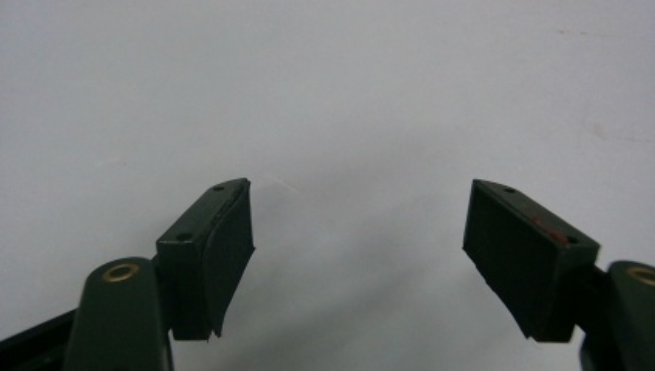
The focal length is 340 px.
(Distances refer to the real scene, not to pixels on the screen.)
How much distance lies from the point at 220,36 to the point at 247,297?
12.6cm

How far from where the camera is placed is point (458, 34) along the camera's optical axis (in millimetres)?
186

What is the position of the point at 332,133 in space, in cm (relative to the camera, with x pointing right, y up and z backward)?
(0.2, 2.3, -15.0)

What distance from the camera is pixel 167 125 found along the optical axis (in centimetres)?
14.2

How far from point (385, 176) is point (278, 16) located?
10.5 cm

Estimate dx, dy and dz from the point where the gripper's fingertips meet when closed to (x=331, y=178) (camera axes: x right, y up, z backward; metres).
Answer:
(-0.008, 0.010, -0.027)

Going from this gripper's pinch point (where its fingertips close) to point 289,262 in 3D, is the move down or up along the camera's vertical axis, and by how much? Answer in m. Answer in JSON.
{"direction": "down", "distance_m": 0.021}

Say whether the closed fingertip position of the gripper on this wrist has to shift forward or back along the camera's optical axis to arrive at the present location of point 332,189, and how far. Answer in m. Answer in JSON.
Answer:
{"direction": "forward", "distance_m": 0.025}

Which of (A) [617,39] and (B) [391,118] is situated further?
(A) [617,39]

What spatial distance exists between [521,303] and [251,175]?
0.102m

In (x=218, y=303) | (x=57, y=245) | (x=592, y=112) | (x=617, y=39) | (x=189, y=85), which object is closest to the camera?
(x=218, y=303)

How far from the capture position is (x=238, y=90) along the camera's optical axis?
0.504ft

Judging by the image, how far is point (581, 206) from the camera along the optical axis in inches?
5.81

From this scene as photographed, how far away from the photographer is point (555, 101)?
173 millimetres

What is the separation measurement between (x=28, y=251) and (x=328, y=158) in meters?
0.113

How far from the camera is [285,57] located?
0.165m

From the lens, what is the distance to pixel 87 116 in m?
0.139

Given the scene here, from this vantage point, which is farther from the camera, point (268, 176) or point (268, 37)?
point (268, 37)

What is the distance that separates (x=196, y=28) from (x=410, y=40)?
110mm

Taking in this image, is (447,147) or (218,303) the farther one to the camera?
(447,147)

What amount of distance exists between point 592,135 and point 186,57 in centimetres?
20.3

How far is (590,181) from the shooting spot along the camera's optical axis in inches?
6.05

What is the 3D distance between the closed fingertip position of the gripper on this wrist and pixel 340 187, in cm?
2.7

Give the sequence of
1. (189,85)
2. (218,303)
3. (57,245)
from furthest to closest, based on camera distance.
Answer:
(189,85)
(57,245)
(218,303)

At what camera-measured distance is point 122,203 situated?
127 millimetres

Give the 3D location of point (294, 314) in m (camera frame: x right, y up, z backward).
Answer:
(-0.012, -0.045, -0.117)

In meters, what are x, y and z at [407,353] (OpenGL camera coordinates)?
(0.027, -0.058, -0.116)
